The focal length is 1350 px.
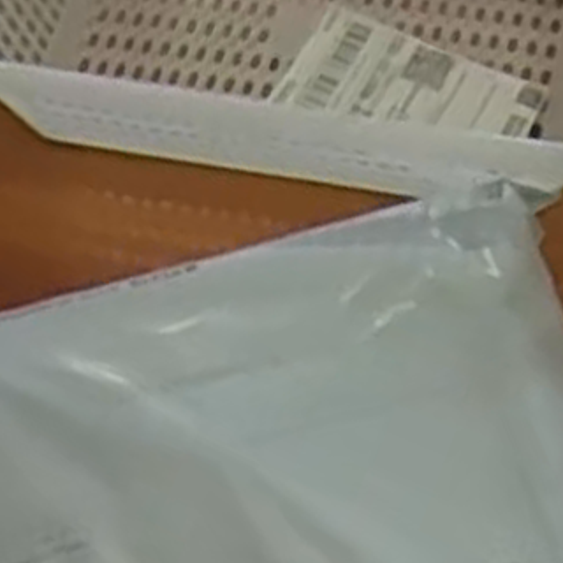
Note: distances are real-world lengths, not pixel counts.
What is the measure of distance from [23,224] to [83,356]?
0.15 metres

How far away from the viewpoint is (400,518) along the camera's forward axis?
519mm

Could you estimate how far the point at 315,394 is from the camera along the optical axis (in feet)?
1.80

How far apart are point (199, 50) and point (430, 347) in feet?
0.87

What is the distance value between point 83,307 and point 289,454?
121mm

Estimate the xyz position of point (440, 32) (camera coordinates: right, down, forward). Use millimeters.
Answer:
(86, -135, 734)

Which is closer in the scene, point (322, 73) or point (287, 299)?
point (287, 299)

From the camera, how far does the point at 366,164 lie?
2.122 feet

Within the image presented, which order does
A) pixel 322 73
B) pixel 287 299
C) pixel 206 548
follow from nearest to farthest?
1. pixel 206 548
2. pixel 287 299
3. pixel 322 73

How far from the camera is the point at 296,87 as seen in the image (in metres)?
0.72

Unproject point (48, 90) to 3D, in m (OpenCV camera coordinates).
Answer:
(-0.111, -0.091, 0.651)

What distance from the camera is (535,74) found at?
71.3 centimetres

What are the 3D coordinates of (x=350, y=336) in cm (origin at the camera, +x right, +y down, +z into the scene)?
(2.9, 2.3, 56.2)

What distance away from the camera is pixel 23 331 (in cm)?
59.1

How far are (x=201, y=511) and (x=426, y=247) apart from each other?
152mm

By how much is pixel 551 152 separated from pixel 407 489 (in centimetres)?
17.9

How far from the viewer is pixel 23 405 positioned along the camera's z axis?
0.56 meters

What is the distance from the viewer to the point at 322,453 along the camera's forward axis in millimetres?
536

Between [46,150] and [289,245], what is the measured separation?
17.5cm

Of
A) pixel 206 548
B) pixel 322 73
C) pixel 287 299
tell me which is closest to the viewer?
pixel 206 548

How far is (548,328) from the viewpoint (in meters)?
0.57

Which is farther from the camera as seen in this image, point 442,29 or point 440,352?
point 442,29
